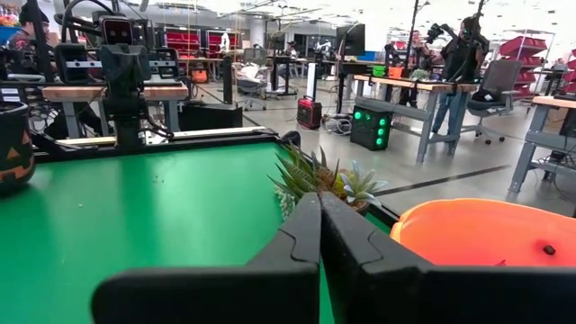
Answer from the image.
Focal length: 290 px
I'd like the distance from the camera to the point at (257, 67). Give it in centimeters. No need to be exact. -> 491 cm
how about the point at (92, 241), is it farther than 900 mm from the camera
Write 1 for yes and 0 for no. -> 0
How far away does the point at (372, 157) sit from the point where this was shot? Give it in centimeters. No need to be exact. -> 327 cm
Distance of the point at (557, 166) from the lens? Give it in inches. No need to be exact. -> 97 in
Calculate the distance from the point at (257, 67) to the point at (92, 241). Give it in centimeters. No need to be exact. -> 484 cm
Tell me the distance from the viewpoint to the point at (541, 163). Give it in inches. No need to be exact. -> 98 in
